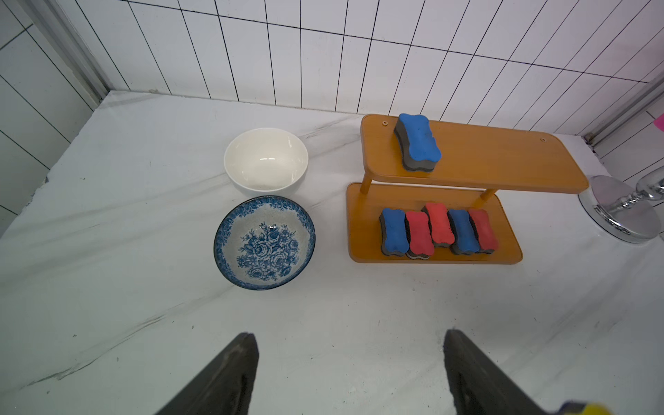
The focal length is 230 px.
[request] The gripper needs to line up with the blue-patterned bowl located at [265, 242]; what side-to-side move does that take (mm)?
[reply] My estimate is 111 mm left.
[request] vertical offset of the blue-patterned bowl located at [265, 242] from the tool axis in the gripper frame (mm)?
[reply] Go 102 mm down.
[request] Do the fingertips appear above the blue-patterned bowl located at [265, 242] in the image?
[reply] No.
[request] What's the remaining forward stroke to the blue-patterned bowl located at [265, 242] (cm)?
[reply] Looks like 21.2 cm.
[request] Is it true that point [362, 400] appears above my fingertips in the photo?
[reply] No.
